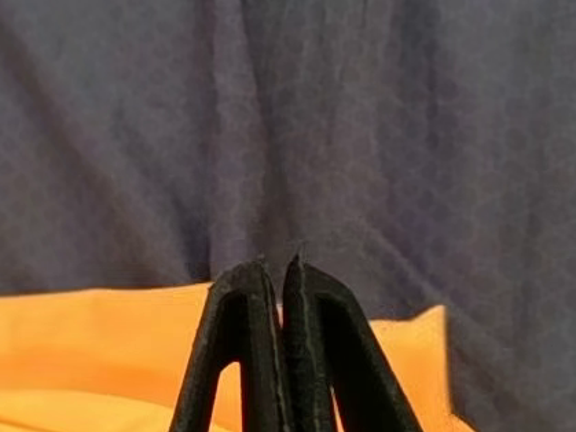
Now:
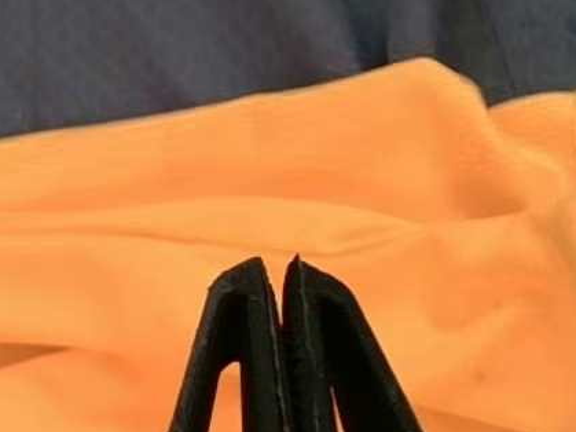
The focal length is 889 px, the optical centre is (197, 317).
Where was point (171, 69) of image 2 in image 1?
[23, 249]
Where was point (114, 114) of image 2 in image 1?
out of view
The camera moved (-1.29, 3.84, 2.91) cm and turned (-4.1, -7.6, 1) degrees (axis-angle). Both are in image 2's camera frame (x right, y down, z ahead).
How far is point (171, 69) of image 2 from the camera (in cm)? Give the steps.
Match in image 1: (23, 249)
Lens distortion: small
Corrected for the turn = (23, 249) rotated by (4.1, 7.6, -1) degrees = (140, 188)
Shift in y = 188 - 69 = 119 px
Pixels from centre = 188 - 317 = -129 px
Depth = (focal length * move down - pixels from centre * move ahead) / shift = (889 * 3.84 - (-129) * 2.91) / 119 = (3413.76 - (-375.39)) / 119 = 3789.15 / 119 = 31.8 cm
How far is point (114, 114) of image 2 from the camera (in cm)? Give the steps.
Match in image 1: out of view, so can't triangulate
Estimated depth ≈ 33.0 cm
